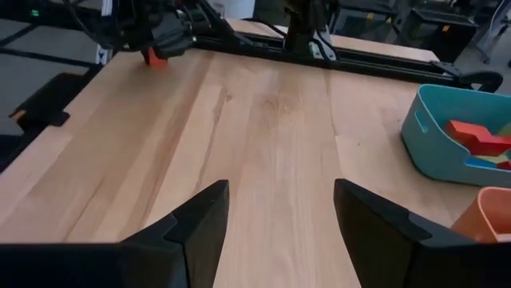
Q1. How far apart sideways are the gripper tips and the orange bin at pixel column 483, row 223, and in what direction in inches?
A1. Best guess: 8.1 inches to the right.

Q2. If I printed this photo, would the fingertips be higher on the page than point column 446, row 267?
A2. Yes.

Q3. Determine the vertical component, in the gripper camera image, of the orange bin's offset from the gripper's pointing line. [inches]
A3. Just 4.0 inches down.

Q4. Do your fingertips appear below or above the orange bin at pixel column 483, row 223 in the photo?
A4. The fingertips appear above the orange bin at pixel column 483, row 223 in the photo.

